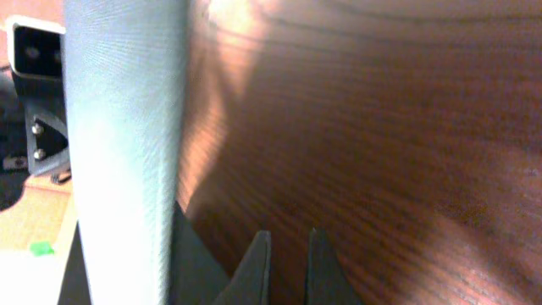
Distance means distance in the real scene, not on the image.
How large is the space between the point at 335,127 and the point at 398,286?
87 mm

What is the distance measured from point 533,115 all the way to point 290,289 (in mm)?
139

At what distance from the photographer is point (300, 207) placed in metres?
0.168

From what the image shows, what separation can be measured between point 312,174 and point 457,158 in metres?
0.076

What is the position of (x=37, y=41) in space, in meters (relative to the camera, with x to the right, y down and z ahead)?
(-0.188, -0.090, 0.221)

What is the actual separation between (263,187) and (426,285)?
4.45 inches

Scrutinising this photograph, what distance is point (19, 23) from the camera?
21.2cm

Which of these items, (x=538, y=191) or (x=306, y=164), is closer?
(x=538, y=191)

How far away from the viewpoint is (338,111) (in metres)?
0.163

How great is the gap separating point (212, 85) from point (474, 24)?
0.760ft

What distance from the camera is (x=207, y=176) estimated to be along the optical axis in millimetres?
260

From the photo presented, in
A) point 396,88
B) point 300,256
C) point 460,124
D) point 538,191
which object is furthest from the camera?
point 300,256

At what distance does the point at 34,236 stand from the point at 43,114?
0.861 m

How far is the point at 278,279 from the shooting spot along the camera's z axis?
169 millimetres

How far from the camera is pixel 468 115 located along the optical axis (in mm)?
113

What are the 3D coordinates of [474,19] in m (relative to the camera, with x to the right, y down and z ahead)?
(0.091, -0.058, 0.119)

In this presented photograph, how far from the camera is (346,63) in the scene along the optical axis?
16.7cm

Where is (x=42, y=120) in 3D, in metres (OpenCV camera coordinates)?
(-0.180, -0.024, 0.216)

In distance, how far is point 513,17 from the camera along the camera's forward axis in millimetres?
109

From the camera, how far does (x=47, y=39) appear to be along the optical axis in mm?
225

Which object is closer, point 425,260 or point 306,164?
point 425,260

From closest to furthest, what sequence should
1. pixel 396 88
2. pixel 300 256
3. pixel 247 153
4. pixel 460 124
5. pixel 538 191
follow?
pixel 538 191 → pixel 460 124 → pixel 396 88 → pixel 300 256 → pixel 247 153

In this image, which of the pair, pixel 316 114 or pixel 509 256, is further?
pixel 316 114
